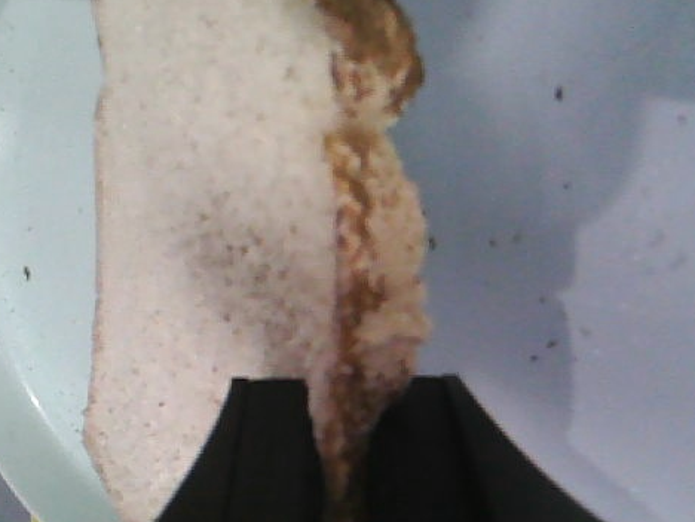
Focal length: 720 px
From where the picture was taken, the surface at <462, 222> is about 12.8 cm away.
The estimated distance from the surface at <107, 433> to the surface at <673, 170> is 13.2 cm.
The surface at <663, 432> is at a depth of 11.2 cm.
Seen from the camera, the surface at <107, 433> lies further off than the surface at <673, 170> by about 6.5 cm.
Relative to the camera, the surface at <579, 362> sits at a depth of 11.9 cm.
